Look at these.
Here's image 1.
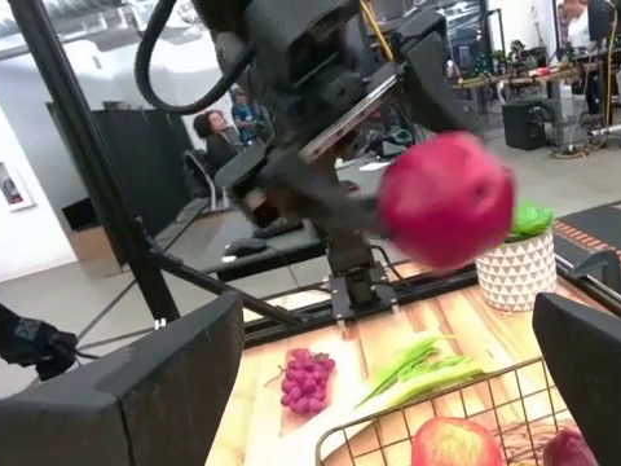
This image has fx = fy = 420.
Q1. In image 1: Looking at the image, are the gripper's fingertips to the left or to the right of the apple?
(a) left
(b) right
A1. a

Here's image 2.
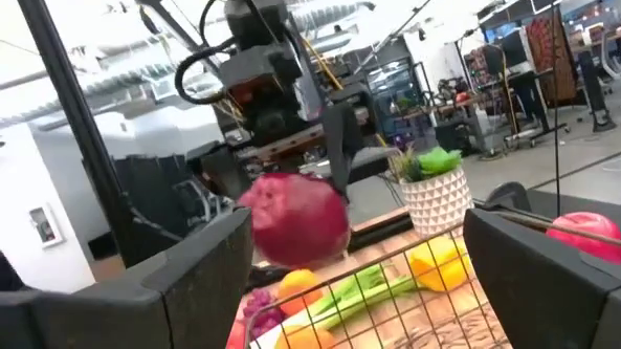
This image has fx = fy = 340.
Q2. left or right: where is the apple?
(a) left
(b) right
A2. b

